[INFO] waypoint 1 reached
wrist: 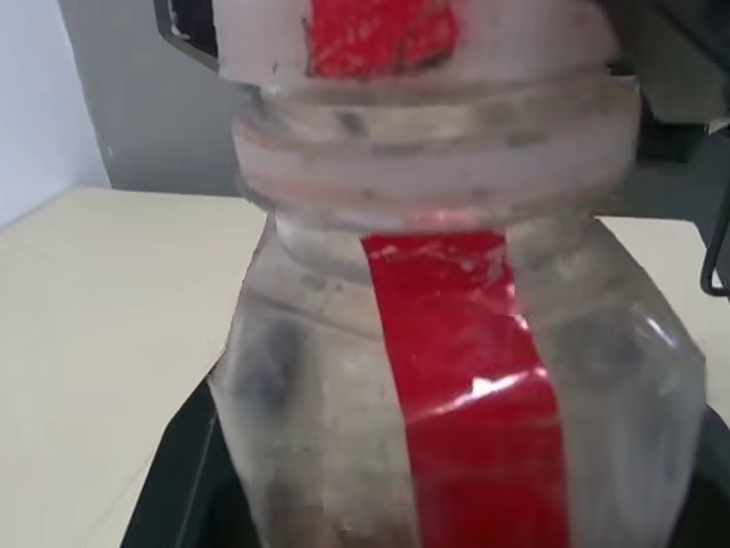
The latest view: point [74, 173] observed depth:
81.2 centimetres
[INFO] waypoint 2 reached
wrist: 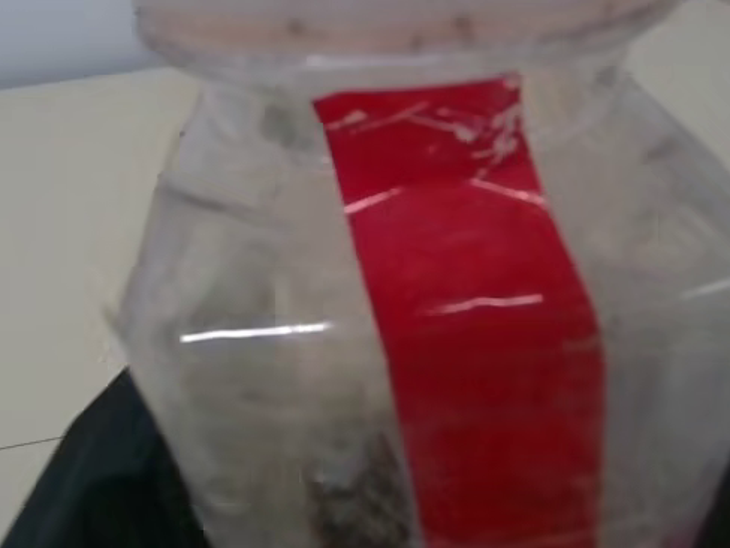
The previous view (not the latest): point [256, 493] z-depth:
6.4 centimetres
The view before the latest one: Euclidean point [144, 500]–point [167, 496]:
0.3 centimetres
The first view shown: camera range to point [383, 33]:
5.8 centimetres
